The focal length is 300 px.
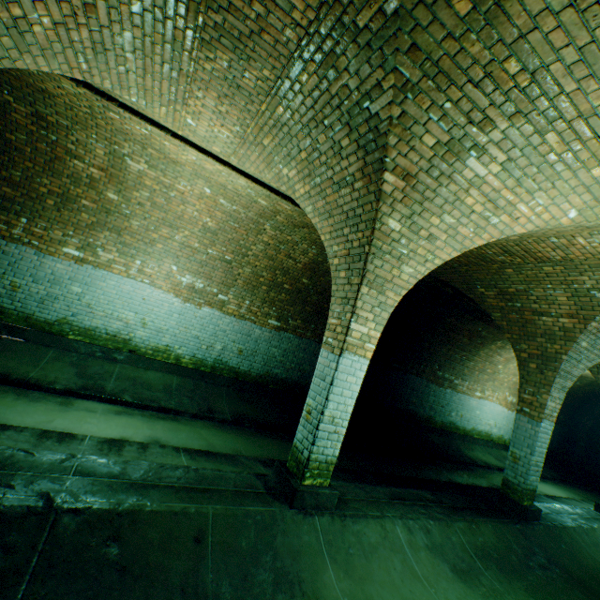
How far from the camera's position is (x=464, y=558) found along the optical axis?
402cm

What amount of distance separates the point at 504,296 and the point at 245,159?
579 centimetres

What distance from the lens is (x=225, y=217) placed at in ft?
23.1

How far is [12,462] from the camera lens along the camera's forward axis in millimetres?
2664

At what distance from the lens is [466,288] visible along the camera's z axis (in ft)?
22.6

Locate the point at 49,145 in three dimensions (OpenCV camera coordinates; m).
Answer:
(-4.81, -2.96, 5.75)

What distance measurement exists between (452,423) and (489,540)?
28.0 feet

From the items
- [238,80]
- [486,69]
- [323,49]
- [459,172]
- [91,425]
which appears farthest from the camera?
[91,425]

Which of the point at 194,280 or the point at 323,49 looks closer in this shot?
the point at 323,49

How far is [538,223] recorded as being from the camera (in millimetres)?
3613

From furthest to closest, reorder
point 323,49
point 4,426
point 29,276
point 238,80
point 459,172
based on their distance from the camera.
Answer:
point 29,276 > point 4,426 > point 238,80 > point 459,172 > point 323,49

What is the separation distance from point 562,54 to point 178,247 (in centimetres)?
710

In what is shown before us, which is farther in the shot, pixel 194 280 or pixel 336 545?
pixel 194 280

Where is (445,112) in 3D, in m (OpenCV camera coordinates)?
(1.29, -1.66, 2.66)

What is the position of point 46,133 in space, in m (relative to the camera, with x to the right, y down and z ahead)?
(-4.73, -3.10, 5.60)

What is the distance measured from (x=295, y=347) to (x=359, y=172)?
21.0 feet

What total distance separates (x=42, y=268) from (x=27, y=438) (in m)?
4.17

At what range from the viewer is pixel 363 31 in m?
2.36

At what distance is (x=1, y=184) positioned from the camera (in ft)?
19.4

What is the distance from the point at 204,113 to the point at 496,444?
16.6m

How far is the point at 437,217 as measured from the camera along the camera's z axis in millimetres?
3500

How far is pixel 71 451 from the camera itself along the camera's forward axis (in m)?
3.58

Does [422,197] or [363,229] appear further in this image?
[363,229]
